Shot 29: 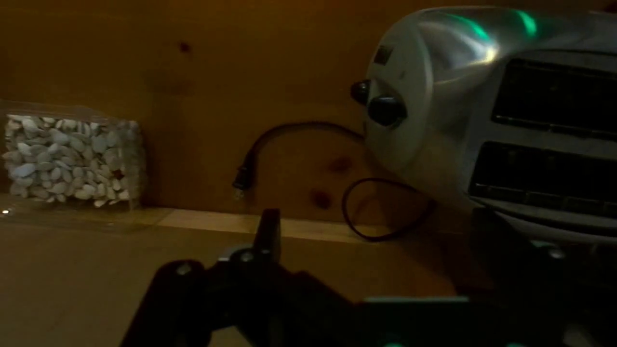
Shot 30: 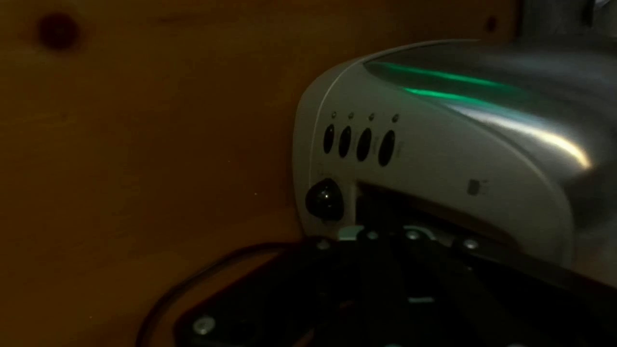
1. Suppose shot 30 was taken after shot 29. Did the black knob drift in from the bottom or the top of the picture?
the top
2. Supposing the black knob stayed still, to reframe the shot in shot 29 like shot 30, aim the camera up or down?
up
